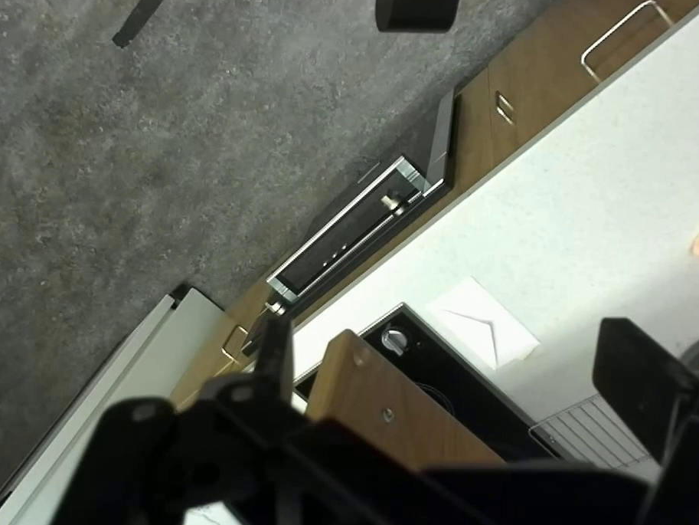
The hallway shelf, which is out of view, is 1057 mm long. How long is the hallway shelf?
The hallway shelf is 1057 mm long.
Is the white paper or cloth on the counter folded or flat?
Folded
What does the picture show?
A tilted view from above of a kitchen counter with a black hob, an oven, wooden cabinets and a grey floor, with dark gripper parts in the foreground.
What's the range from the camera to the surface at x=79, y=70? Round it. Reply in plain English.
Close to 1.9 m.
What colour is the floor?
The floor is grey.
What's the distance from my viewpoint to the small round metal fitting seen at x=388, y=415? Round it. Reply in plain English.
0.3 m or so.
